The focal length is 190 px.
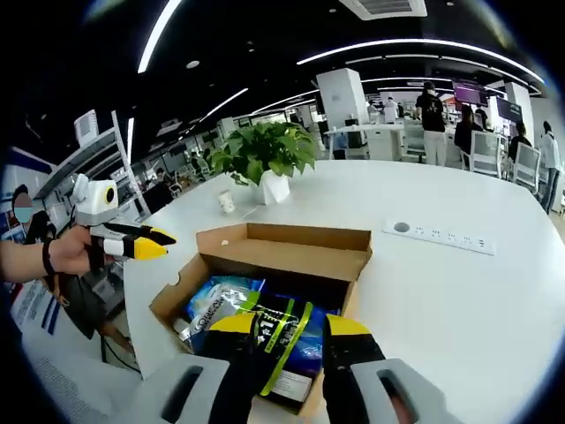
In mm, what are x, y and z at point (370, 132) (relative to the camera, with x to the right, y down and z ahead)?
(1311, -1547, 2565)

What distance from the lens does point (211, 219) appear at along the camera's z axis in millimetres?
711

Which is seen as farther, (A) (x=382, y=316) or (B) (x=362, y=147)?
(B) (x=362, y=147)

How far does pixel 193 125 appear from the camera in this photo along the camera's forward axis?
504.9 cm

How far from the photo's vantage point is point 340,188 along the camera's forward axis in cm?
65.2

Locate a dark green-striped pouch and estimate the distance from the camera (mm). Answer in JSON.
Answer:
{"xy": [287, 331], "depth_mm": 180}

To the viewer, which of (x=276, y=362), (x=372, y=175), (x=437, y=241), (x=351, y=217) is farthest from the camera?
(x=372, y=175)

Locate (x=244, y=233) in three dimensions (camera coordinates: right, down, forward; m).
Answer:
(-0.112, 0.015, 0.456)

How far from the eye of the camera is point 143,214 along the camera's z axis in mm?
1612

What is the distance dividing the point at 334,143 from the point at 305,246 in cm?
425.7

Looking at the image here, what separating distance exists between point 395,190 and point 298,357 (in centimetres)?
57.5

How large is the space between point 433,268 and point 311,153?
48.5 centimetres

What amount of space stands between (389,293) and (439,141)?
8.832 ft

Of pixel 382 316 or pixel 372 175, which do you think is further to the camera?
pixel 372 175

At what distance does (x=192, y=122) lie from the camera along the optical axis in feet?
15.991

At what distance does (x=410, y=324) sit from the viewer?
198 millimetres

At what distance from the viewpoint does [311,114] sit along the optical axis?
5.134 metres

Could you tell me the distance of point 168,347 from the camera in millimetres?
244
